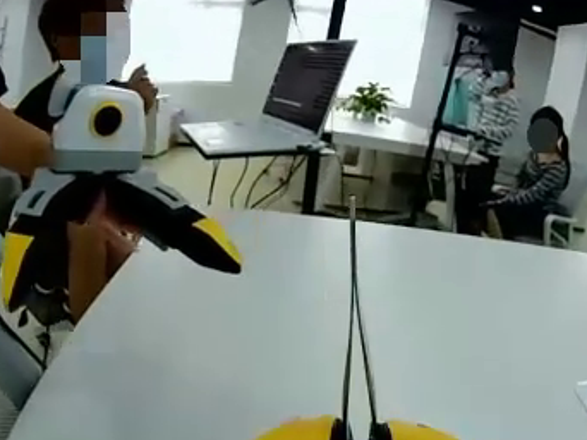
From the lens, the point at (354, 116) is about three hundred eight centimetres away.
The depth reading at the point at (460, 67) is one hundred sixty-five centimetres.
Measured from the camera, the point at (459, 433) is twenty-five centimetres away.
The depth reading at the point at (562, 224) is one hundred sixty-six centimetres.
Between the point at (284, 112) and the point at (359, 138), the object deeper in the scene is the point at (359, 138).
